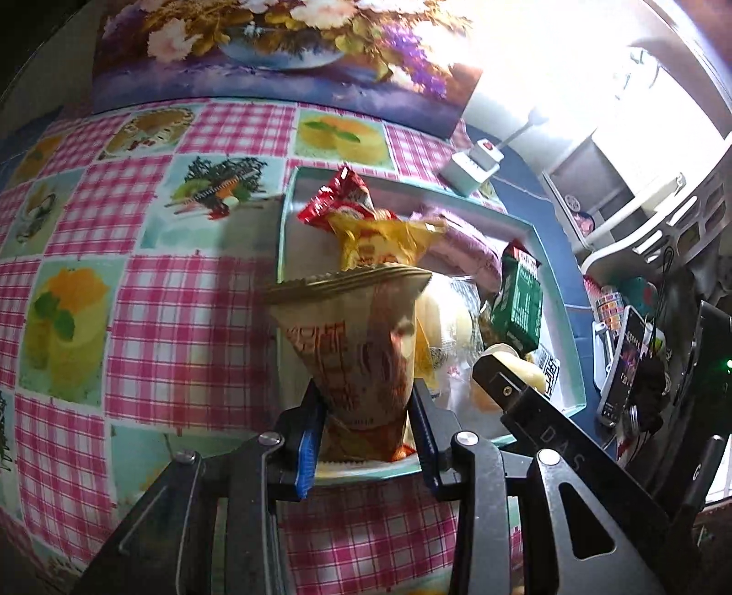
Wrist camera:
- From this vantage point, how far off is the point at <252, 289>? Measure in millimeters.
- The depth of the point at <252, 289> is 184 mm.
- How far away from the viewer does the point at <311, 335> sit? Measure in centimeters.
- In this image, the depth of the point at <311, 335> is roughly 8.6 cm.
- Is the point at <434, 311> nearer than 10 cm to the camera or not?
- No.
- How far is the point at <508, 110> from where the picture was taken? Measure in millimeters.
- The distance from the camera to the point at <508, 110> is 400 mm.
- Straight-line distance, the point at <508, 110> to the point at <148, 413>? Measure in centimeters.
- Taking depth into account, the point at <508, 110> and the point at <148, 413> are 69.3 cm apart.
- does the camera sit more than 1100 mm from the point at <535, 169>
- No.
